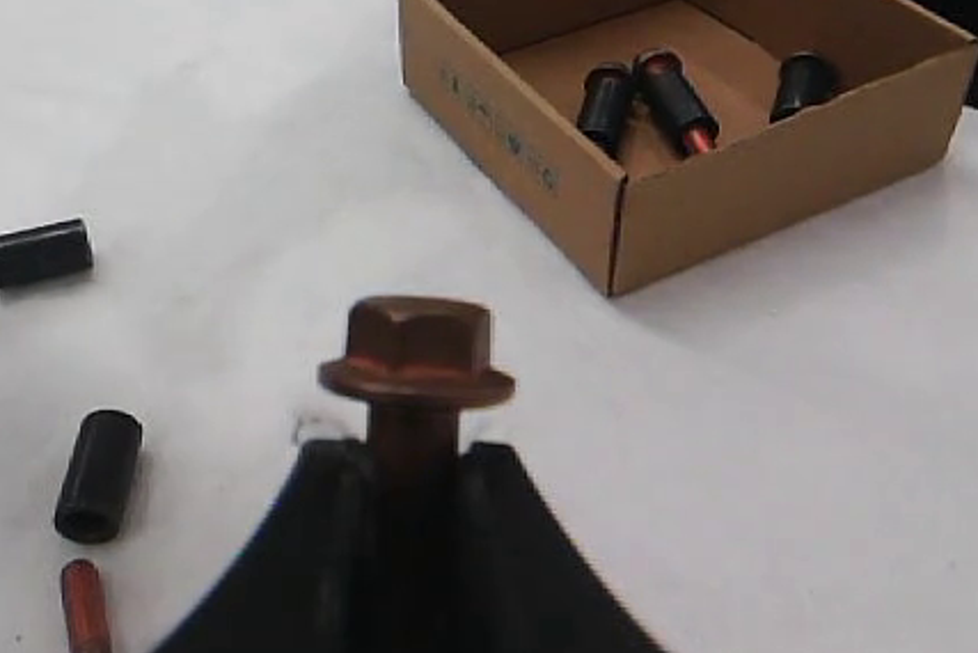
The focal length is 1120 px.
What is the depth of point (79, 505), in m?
0.29
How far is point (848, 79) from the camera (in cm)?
42.9
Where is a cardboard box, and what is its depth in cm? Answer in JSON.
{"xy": [736, 202], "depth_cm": 36.2}
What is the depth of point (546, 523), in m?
0.10
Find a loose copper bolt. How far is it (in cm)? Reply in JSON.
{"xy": [88, 628], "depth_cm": 27.5}
